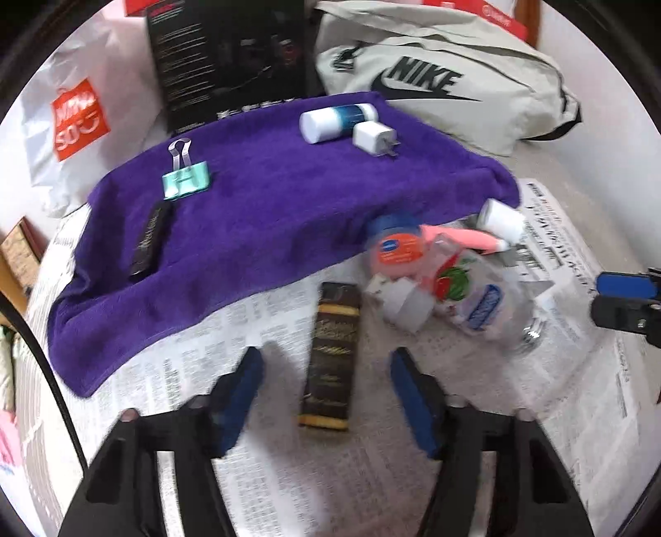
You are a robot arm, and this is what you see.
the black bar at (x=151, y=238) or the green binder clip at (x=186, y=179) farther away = the green binder clip
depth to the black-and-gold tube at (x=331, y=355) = 114 mm
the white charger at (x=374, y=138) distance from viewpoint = 200 mm
